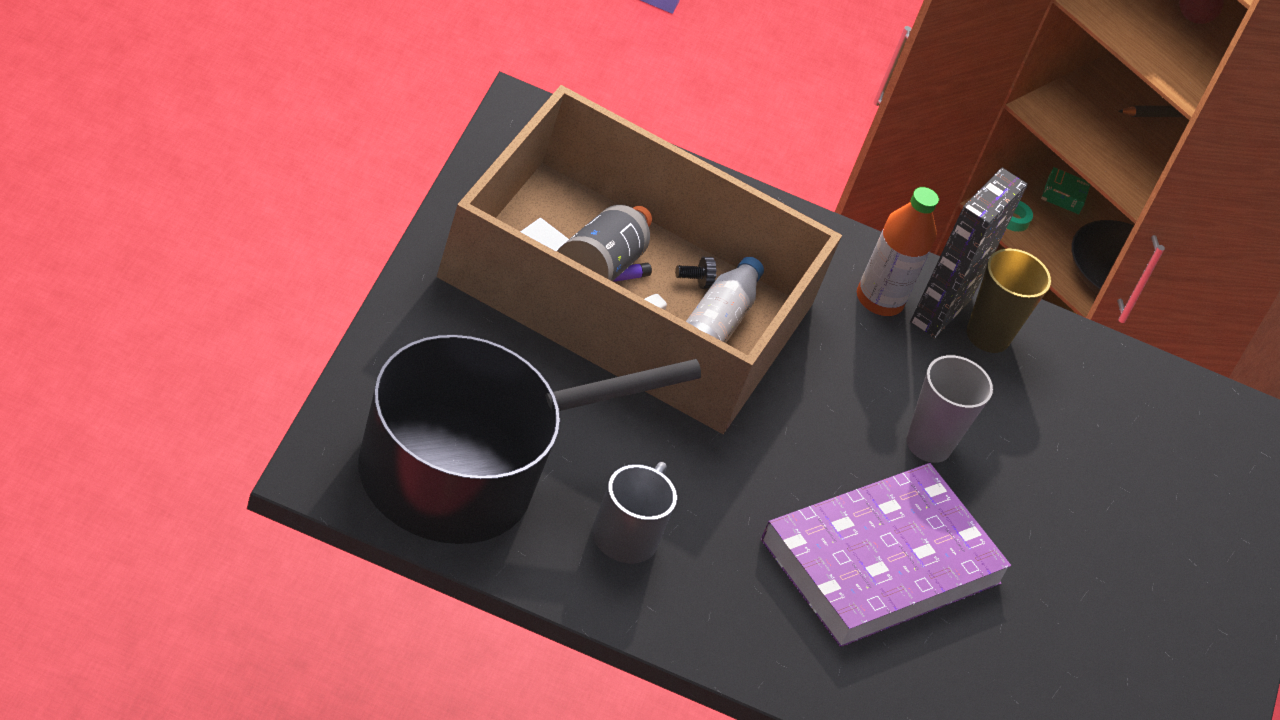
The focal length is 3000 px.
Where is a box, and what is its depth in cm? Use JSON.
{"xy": [968, 252], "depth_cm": 350.3}
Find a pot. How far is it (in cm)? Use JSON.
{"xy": [471, 434], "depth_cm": 331.1}
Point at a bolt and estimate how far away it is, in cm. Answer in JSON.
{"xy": [699, 272], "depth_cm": 354.1}
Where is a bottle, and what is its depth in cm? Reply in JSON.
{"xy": [728, 300], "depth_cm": 347.8}
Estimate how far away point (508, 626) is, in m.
4.336
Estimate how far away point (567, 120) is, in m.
3.575
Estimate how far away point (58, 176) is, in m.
4.710
